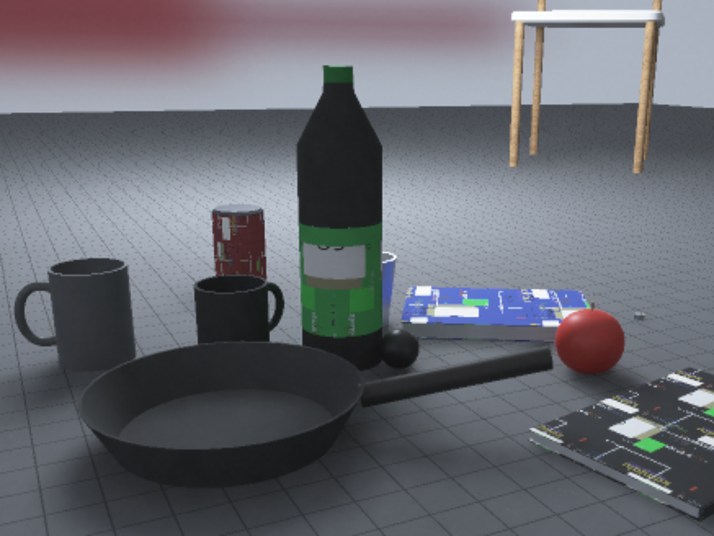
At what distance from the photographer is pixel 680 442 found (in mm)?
667

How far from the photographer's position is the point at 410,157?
2.798 m

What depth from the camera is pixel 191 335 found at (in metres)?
0.990

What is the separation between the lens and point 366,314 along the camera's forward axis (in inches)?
33.80

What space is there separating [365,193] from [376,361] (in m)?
0.185

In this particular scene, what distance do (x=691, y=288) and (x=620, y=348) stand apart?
418 mm

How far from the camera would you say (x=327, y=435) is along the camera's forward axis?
0.656m

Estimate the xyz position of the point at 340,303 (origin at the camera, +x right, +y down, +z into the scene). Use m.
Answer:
(-0.017, 0.036, 0.846)

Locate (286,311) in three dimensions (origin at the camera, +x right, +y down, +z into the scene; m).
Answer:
(-0.092, 0.057, 1.083)

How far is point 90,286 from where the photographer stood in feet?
2.821

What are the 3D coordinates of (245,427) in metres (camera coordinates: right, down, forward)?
(-0.099, 0.142, 0.729)

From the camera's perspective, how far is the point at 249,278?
0.931 metres

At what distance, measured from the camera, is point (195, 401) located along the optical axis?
78.9 cm

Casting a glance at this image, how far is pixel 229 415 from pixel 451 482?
229 mm

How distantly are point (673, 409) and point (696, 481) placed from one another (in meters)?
0.138

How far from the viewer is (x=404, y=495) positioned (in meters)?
0.614
